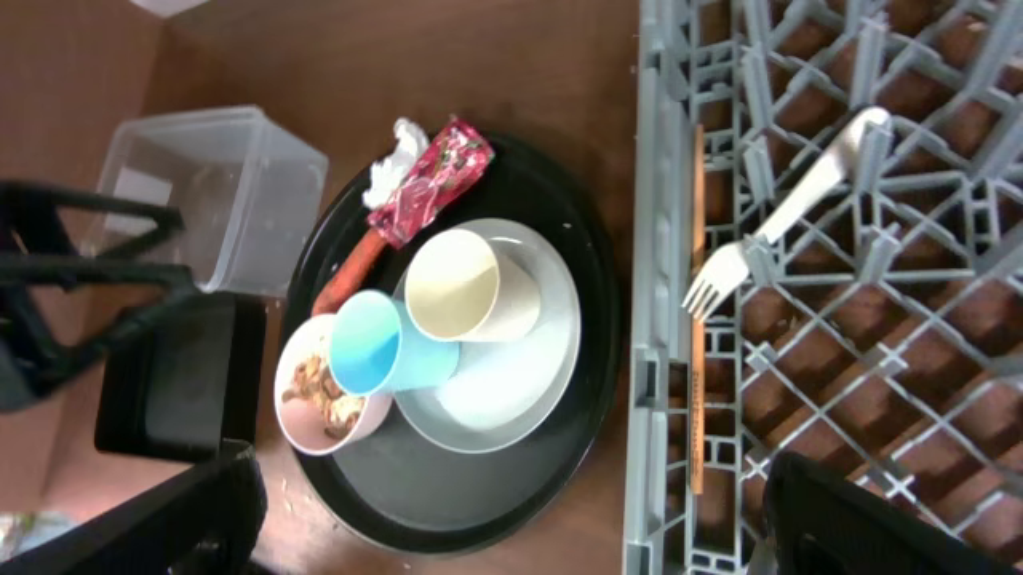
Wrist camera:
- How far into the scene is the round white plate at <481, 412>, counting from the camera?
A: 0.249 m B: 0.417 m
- B
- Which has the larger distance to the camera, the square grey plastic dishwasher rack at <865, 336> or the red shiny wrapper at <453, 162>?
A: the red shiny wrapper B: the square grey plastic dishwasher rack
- A
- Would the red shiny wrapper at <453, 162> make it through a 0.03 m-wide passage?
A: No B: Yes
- A
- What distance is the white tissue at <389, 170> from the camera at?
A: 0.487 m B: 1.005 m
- A
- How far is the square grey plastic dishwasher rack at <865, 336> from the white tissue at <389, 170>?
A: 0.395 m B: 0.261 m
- A
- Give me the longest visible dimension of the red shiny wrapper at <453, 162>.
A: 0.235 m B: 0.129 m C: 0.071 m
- B
